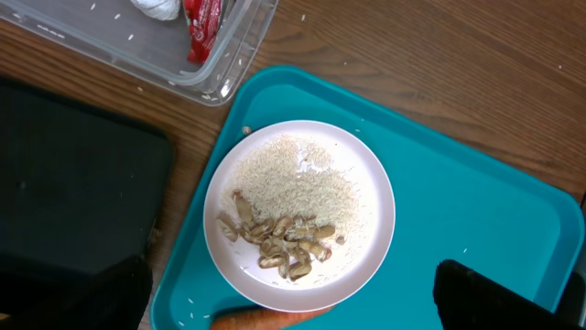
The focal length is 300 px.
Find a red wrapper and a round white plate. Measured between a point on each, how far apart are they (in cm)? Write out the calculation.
Red wrapper: at (202, 27), depth ≈ 24.6 cm
Round white plate: at (339, 276), depth ≈ 30.5 cm
Offset in the image plane ≈ 25.9 cm
Depth offset = 30.5 − 24.6 = 5.9 cm
Distance = √(offset in the image plane² + depth offset²) = √(25.9² + 5.9²) = 26.6 cm
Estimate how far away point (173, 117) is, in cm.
29.0
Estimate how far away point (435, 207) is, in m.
0.323
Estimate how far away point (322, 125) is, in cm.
29.1
